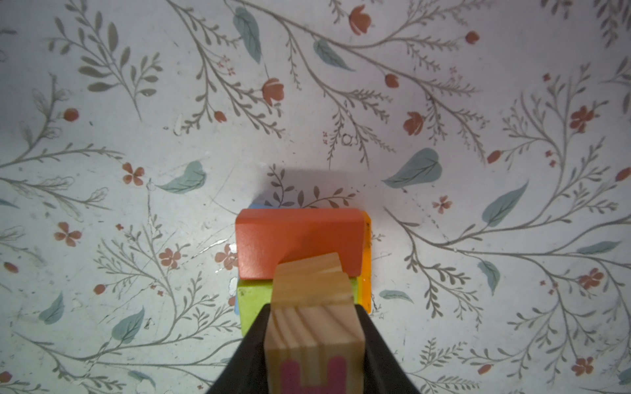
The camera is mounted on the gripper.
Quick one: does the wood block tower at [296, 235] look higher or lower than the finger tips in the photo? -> higher
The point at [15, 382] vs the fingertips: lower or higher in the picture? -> lower
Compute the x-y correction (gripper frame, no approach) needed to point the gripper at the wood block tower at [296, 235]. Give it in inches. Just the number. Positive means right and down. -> (-0.3, -1.0)
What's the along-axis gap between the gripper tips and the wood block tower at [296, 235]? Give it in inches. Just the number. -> 0.8
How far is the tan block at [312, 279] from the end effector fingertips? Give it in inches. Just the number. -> 0.7
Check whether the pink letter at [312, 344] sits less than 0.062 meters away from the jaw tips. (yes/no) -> yes
